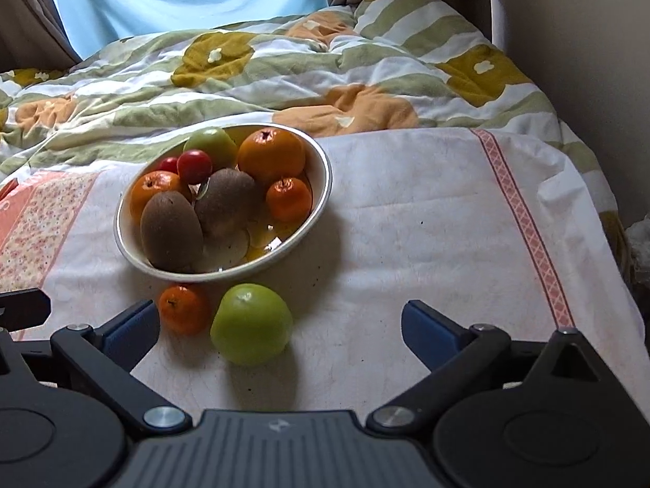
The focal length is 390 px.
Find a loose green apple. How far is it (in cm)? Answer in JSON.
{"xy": [252, 323], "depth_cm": 23.6}
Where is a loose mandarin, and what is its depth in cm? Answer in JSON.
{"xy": [184, 308], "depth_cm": 26.6}
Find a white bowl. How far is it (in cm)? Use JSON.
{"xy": [319, 204], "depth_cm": 30.4}
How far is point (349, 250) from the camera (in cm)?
31.3
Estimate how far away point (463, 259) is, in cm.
28.2
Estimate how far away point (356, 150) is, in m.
0.402
